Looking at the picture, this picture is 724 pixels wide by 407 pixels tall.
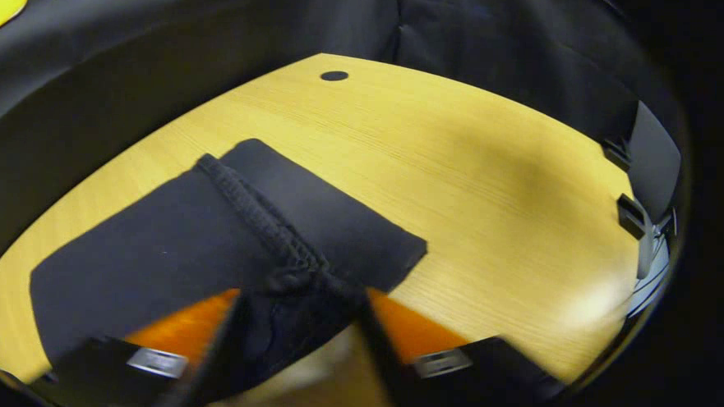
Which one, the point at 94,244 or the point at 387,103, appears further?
the point at 387,103

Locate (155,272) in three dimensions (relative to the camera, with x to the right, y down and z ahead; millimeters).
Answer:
(-152, 64, 148)

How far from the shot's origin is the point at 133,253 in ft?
0.501

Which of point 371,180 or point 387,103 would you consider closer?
point 371,180

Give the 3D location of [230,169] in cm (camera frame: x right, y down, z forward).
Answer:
(-12.0, -3.6, 21.8)

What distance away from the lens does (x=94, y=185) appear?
0.621ft

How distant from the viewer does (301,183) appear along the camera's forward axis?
0.221 m

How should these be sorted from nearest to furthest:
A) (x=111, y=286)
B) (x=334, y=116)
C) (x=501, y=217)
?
1. (x=111, y=286)
2. (x=501, y=217)
3. (x=334, y=116)

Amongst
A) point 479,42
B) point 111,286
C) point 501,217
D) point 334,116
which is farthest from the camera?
point 479,42

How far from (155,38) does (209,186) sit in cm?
20.6

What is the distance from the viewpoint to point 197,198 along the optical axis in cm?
19.9

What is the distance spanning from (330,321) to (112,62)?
1.100ft

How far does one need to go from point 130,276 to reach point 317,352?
159 millimetres

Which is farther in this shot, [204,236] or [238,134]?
[238,134]

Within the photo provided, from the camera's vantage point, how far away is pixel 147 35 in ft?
0.490

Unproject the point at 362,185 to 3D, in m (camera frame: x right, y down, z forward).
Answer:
(0.001, -0.018, 0.233)

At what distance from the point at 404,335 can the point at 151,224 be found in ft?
0.717

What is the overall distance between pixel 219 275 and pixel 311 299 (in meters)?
0.068

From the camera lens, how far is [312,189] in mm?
218

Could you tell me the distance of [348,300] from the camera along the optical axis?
6.08 inches

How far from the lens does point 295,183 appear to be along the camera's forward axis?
22.0 cm

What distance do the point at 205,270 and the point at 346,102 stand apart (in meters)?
0.286

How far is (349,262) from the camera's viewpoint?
0.175 metres
